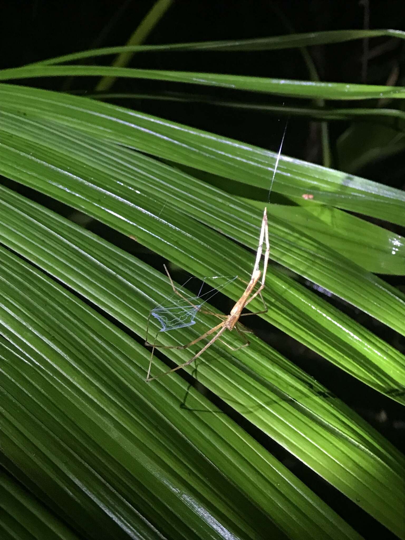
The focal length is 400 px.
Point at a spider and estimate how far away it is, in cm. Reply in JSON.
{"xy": [226, 319], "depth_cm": 13.1}
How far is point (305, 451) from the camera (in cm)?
10.5
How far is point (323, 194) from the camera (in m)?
0.15
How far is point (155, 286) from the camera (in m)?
0.12
